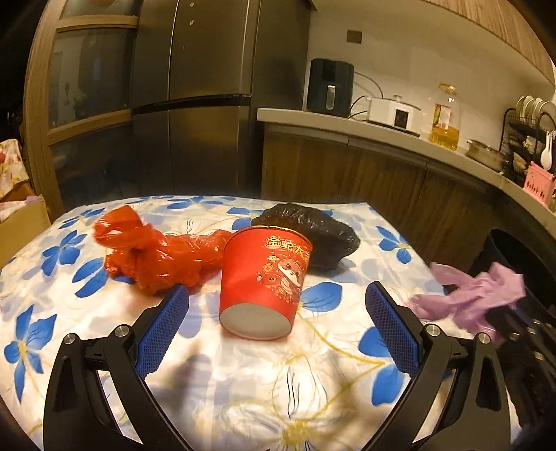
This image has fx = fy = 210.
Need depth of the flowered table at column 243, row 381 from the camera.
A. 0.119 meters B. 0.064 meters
A. 0.119 meters
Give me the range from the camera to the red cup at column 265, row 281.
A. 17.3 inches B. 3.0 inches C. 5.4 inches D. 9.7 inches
C. 5.4 inches
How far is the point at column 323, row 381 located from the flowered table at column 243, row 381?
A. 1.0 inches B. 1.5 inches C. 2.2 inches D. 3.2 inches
C. 2.2 inches
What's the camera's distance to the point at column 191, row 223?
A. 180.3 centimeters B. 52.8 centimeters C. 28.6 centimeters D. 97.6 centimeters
C. 28.6 centimeters
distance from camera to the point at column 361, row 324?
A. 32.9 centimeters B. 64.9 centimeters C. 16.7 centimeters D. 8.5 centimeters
C. 16.7 centimeters
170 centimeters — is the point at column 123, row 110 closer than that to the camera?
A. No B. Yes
B. Yes
